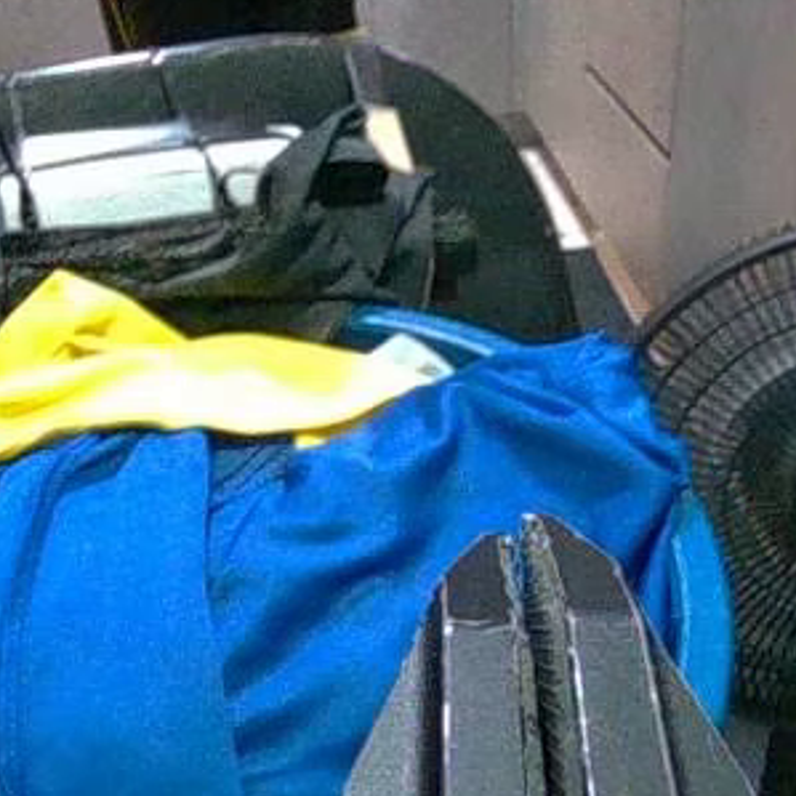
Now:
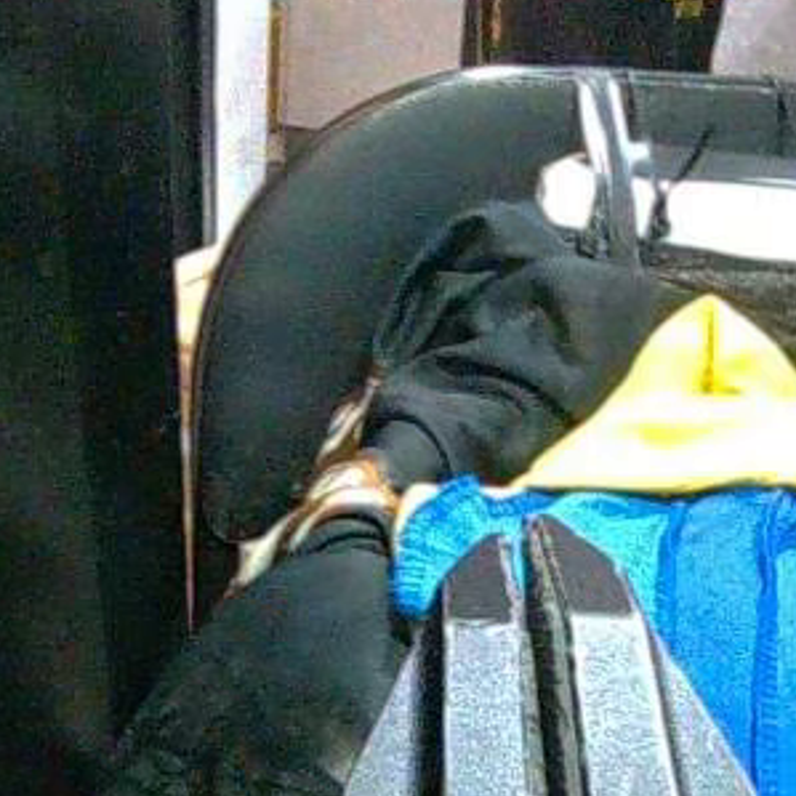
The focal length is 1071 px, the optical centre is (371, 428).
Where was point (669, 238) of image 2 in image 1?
[40, 224]
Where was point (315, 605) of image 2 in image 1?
out of view
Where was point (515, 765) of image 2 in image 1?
on the gripper
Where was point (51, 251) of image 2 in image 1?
out of view
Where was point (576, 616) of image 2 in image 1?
on the gripper
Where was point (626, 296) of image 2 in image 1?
out of view
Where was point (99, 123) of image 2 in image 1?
out of view
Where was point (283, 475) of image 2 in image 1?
out of view
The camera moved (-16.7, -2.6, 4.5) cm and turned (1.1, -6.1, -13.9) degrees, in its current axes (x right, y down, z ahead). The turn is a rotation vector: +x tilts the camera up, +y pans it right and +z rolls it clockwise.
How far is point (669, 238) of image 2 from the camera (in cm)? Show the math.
Match in image 1: (40, 224)
Lens distortion: small
Corrected for the turn = (40, 224) rotated by (-1.1, 6.1, 13.9) degrees = (215, 192)
Parallax in x = 215 - 669 = -454 px
Pixels from centre = 215 - 371 = -156 px
Depth = (focal length * move right - pixels from centre * move ahead) / parallax = (1071 * (-16.7) - (-156) * 4.5) / (-454) = (-17885.7 - (-702)) / (-454) = -17183.7 / (-454) = 37.8 cm
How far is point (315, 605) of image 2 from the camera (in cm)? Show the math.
Match in image 1: out of view, so can't triangulate
Depth by eye: about 23.9 cm
